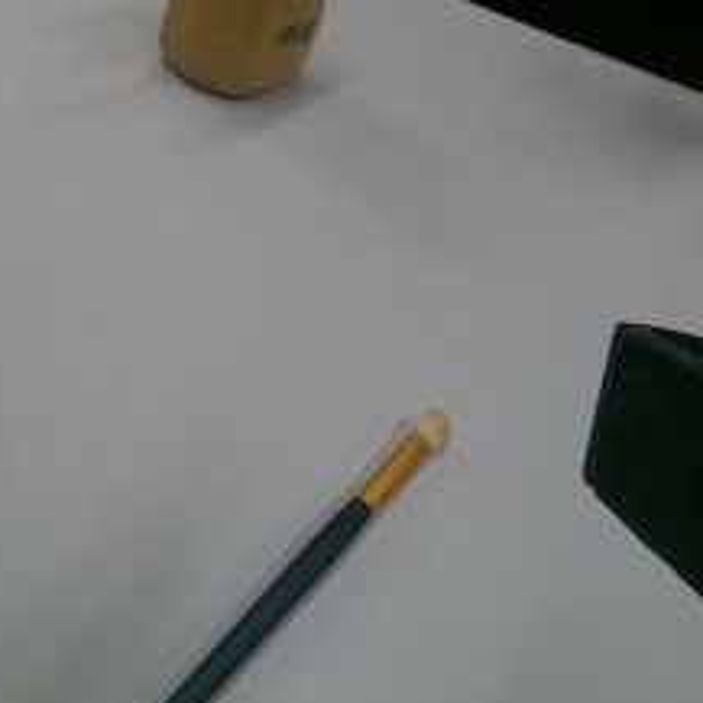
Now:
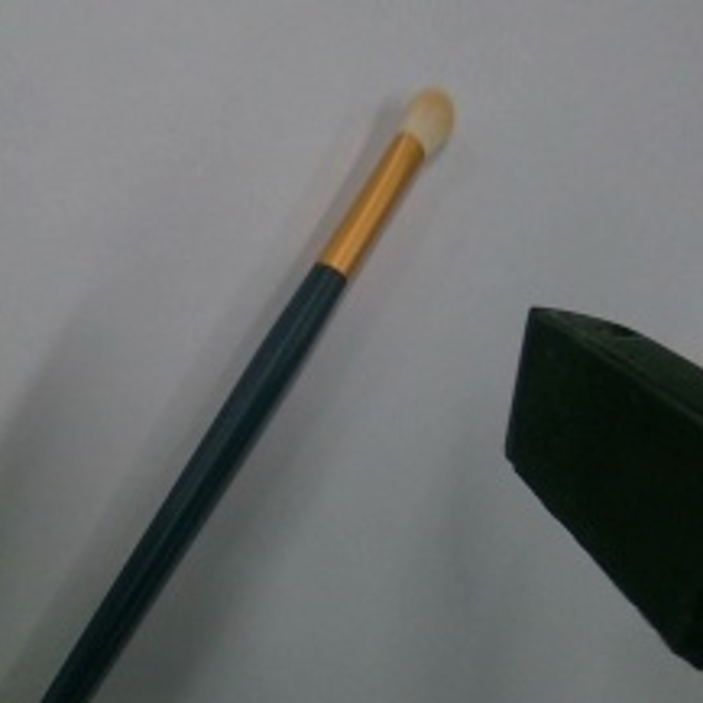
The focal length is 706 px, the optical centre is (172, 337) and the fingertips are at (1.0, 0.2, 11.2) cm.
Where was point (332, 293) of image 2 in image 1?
[360, 520]
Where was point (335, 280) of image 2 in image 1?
[364, 511]
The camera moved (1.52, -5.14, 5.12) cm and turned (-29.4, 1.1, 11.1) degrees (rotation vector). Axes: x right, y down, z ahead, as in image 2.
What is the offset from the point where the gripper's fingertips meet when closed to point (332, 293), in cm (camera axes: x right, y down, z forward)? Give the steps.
Same point in image 1: (360, 520)
Lens distortion: small
Without the rotation = (360, 520) rotated by (29.4, -1.1, -11.1) degrees = (344, 112)
Shift in y = 112 - 293 = -181 px
Pixels from centre = 112 - 337 = -225 px
Depth = (focal length * move down - pixels from centre * move ahead) / shift = (706 * (-5.14) - (-225) * 5.12) / (-181) = (-3628.84 - (-1152)) / (-181) = -2476.84 / (-181) = 13.7 cm
Right of the camera = (x - centre x) * depth / focal length = (332 - 172) * 13.7 / 706 = 3.1 cm
Down from the camera = (y - centre y) * depth / focal length = (293 - 337) * 13.7 / 706 = -0.9 cm
From the fingertips = (right, down, depth) - fingertips = (3.1, -0.9, 13.7) - (1.0, 0.2, 11.2) = (2.1, -1.1, 2.5) cm
Would the fingertips close on that exact spot? no
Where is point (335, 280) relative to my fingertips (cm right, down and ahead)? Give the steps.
Same point in image 1: (364, 511)
Lens distortion: small
Without the rotation = (364, 511) rotated by (29.4, -1.1, -11.1) degrees = (347, 102)
Shift in y = 102 - 280 = -178 px
Pixels from centre = 102 - 337 = -235 px
Depth = (focal length * move down - pixels from centre * move ahead) / shift = (706 * (-5.14) - (-235) * 5.12) / (-178) = (-3628.84 - (-1203.2)) / (-178) = -2425.64 / (-178) = 13.6 cm
Right of the camera = (x - centre x) * depth / focal length = (335 - 172) * 13.6 / 706 = 3.1 cm
Down from the camera = (y - centre y) * depth / focal length = (280 - 337) * 13.6 / 706 = -1.1 cm
From the fingertips = (right, down, depth) - fingertips = (3.1, -1.1, 13.6) - (1.0, 0.2, 11.2) = (2.1, -1.3, 2.4) cm
Would the fingertips close on that exact spot? no
